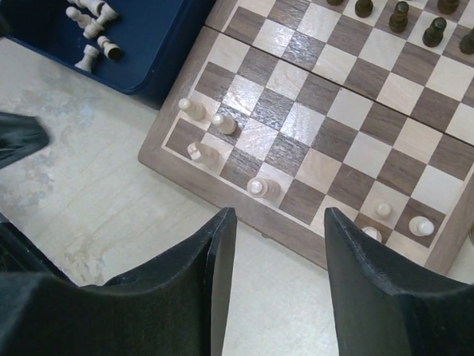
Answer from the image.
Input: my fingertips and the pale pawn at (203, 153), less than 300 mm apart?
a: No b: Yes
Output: b
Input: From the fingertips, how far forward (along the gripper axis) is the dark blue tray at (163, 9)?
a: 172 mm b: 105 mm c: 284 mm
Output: c
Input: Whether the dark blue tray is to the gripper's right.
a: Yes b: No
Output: b
